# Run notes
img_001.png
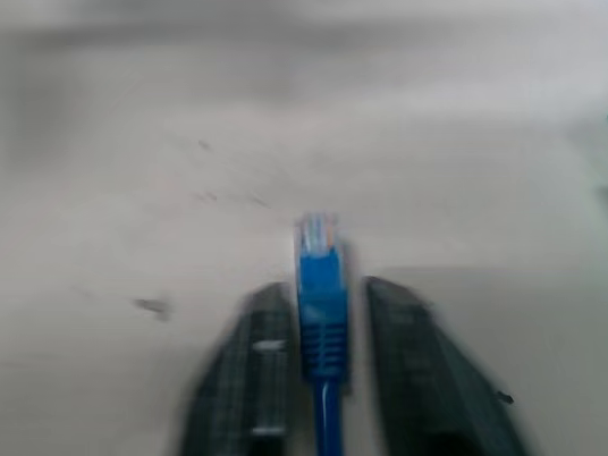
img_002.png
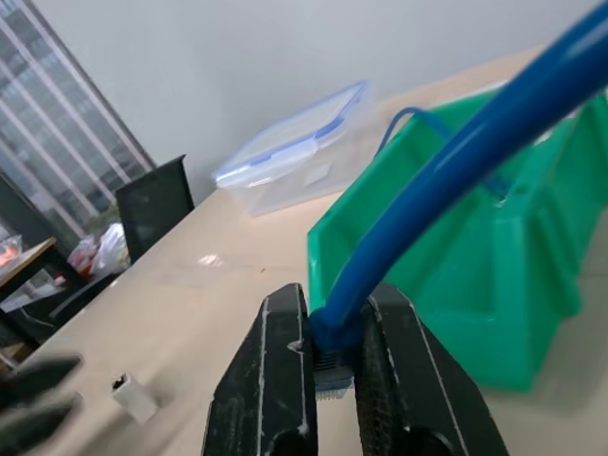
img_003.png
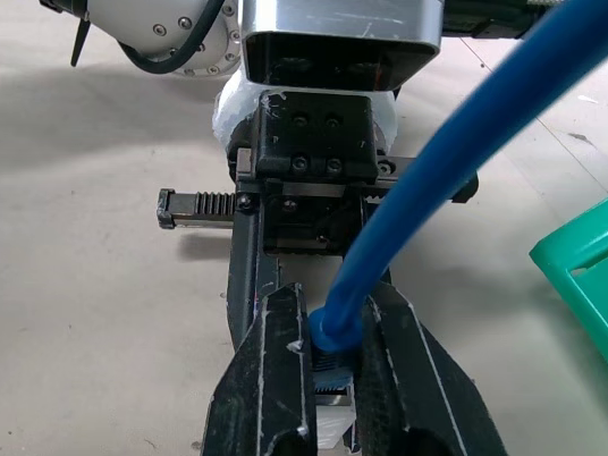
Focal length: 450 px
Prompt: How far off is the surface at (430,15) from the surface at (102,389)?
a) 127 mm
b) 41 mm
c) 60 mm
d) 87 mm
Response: a) 127 mm

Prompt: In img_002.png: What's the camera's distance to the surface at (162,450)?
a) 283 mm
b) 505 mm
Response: a) 283 mm

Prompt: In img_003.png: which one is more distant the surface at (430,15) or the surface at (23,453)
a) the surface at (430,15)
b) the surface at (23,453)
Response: b) the surface at (23,453)

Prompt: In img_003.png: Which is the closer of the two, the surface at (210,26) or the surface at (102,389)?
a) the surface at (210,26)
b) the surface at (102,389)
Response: b) the surface at (102,389)

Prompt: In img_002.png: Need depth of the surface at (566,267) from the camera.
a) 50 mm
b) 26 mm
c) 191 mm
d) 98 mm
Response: c) 191 mm

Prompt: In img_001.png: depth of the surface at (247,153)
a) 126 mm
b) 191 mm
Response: a) 126 mm

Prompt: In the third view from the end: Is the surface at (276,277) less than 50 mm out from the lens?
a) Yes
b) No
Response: b) No

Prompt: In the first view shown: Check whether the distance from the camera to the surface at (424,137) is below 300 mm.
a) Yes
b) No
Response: a) Yes

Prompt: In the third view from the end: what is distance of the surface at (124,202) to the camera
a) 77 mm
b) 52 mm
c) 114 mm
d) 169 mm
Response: c) 114 mm

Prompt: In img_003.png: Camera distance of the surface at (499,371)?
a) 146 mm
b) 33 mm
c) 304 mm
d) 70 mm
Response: a) 146 mm

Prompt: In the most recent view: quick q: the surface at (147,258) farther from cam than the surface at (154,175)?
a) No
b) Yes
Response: a) No

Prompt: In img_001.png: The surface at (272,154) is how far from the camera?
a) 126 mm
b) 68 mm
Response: a) 126 mm

